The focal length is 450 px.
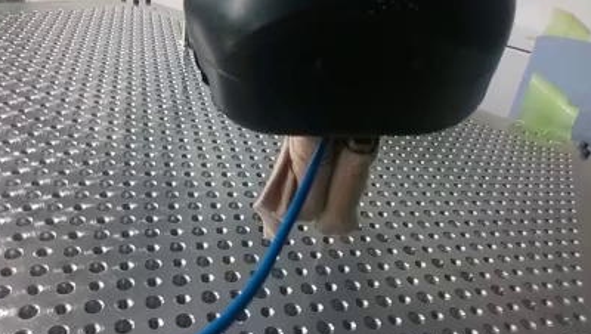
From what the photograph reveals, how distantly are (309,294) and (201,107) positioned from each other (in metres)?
0.264

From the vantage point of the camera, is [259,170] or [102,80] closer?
[259,170]

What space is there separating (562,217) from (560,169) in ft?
0.391

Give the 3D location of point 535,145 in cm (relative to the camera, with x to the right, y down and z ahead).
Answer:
(29.1, -2.6, 54.4)

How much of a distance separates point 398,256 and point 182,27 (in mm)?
566

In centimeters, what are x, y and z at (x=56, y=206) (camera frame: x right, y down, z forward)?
(-15.2, 2.5, 28.8)

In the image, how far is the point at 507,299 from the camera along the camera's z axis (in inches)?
11.51

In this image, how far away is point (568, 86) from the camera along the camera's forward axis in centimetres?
69.1

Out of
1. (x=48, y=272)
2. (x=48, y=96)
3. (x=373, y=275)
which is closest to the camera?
(x=48, y=272)

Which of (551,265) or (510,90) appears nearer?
(551,265)

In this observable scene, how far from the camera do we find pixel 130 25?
0.672 m

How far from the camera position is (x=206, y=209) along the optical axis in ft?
1.019

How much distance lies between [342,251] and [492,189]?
0.640 ft

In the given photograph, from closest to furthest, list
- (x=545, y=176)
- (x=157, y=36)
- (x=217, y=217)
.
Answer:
(x=217, y=217)
(x=545, y=176)
(x=157, y=36)

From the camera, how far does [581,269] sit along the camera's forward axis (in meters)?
0.336

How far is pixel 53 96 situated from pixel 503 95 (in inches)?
25.63

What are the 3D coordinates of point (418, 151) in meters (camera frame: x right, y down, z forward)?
(0.128, -0.016, 0.465)

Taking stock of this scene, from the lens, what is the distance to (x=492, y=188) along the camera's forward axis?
420 millimetres

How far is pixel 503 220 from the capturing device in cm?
37.4

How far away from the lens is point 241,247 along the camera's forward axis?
0.284 metres

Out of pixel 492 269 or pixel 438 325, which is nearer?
pixel 438 325

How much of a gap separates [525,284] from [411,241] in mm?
81

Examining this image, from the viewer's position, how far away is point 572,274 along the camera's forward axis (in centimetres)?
32.8
